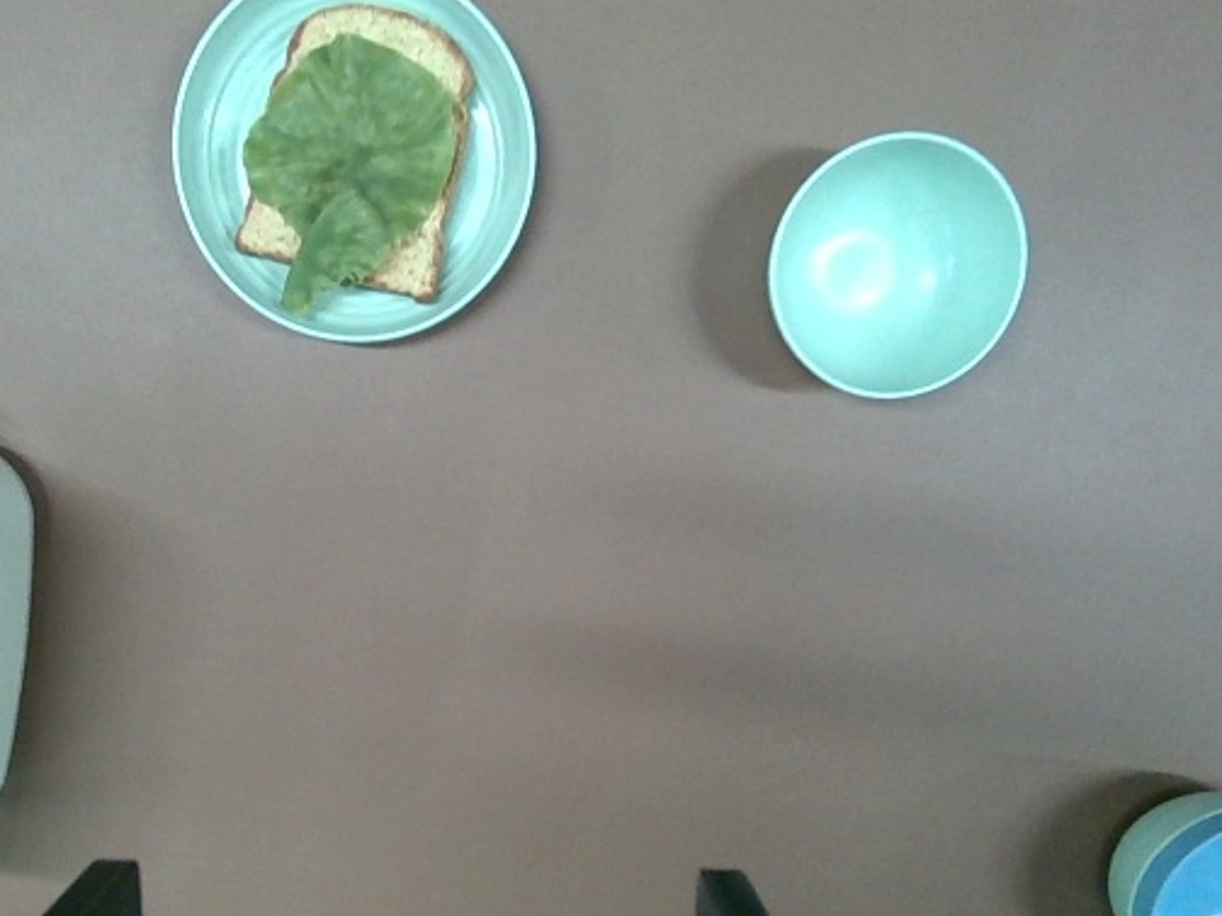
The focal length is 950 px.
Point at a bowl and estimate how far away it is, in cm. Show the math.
Pixel: (900, 244)
Edge pixels: (810, 177), (986, 353)
Apparent size = sqrt((986 - 810)^2 + (353 - 177)^2) = 249 px
Physical size ≈ 13.5 cm
Distance from the camera = focal length * physical size / apparent size = 950 * 13.5 / 249 = 51.5 cm
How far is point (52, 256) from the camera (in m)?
0.550
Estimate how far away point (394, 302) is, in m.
0.543
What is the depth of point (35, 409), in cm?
57.0
